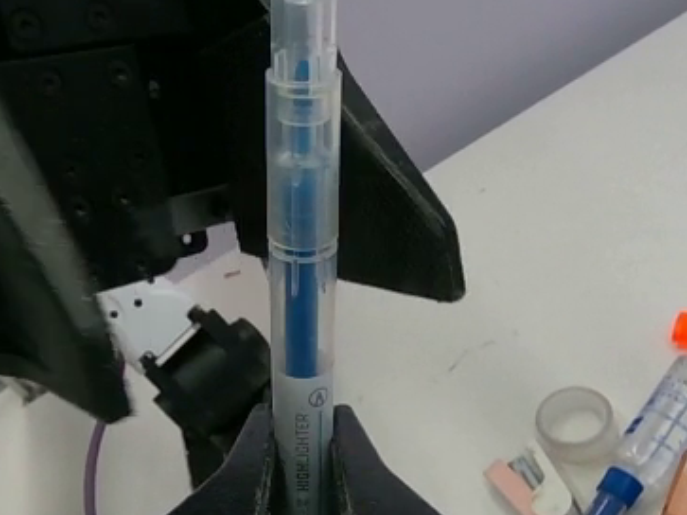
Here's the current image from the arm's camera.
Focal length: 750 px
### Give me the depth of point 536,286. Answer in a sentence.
Its depth is about 61.5 centimetres.

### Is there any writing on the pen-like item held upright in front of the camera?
Yes, there is.

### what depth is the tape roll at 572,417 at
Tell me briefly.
Depth: 51.1 centimetres.

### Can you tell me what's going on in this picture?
A gripper holds a clear and blue highlighter upright over a pale surface, with a roll of tape and other small items off to the right and black robotic parts on the left.

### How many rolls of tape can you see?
Just one.

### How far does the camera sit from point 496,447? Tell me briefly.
Maybe 52.2 centimetres.

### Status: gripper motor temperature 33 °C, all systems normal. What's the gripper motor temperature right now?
The gripper motor is at 33 °C.

